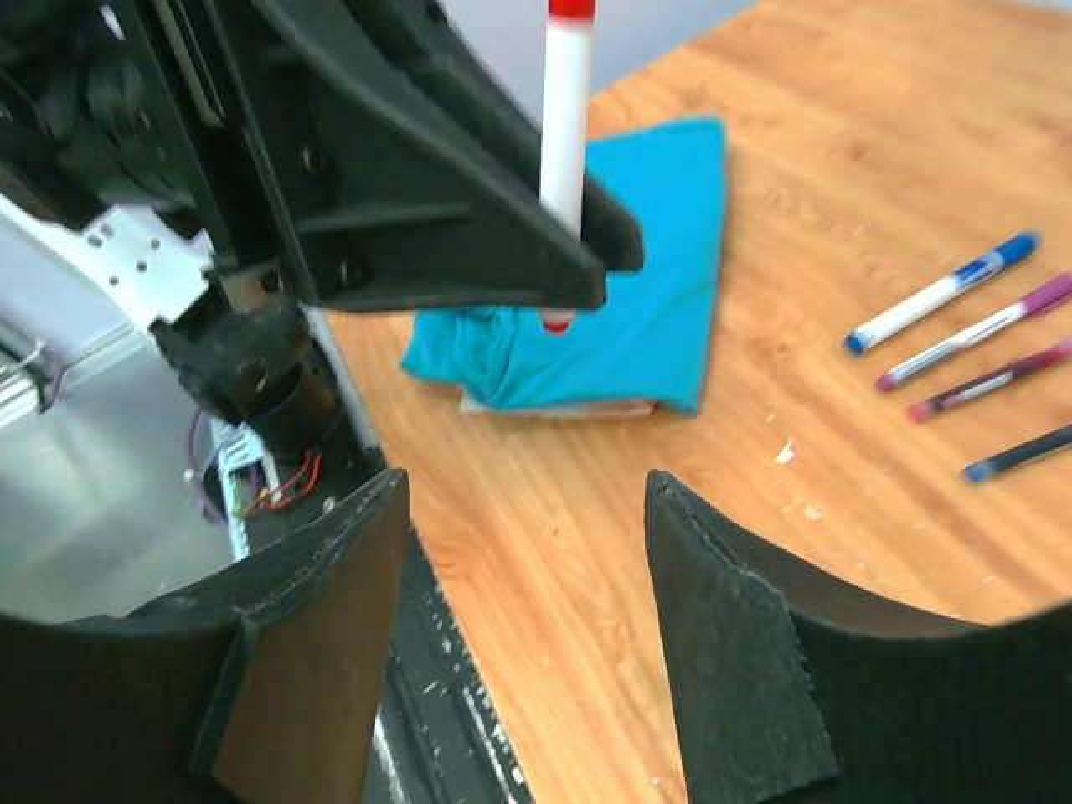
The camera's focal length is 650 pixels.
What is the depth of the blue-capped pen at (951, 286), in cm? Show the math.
Real span: about 15.0 cm
Edges: (846, 347), (1041, 235)
Span in pixels = sqrt((1041 - 846)^2 + (347 - 235)^2) = 225 px
Depth = focal length * real span / span in pixels = 650 * 15.0 / 225 = 43.3 cm
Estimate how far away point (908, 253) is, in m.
0.464
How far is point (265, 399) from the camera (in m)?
0.445
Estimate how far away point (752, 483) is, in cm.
39.5
